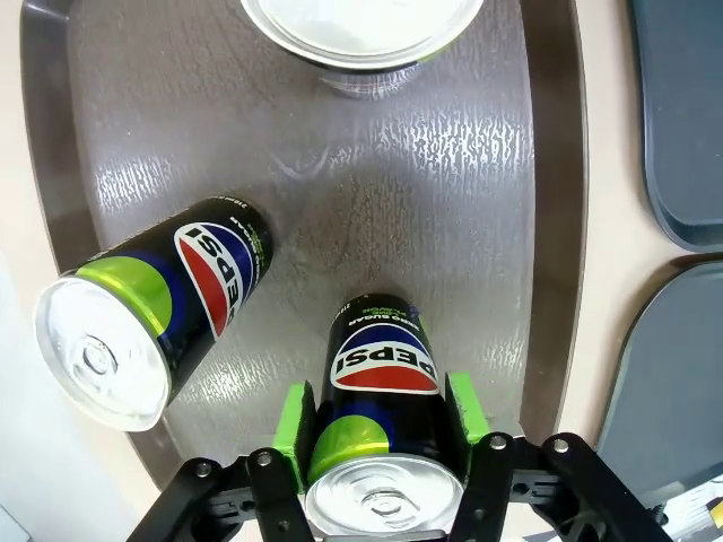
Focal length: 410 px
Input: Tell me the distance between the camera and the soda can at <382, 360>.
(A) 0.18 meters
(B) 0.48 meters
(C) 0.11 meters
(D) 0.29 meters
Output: A
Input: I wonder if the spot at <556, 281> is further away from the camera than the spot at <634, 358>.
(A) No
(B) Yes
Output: A
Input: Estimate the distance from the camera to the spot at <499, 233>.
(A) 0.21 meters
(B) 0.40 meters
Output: A
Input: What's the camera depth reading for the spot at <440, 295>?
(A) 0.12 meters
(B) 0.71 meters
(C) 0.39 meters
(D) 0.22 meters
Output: D
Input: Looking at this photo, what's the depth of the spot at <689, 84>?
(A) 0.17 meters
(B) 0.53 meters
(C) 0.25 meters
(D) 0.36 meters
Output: A
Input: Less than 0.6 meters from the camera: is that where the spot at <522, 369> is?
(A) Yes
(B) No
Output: A
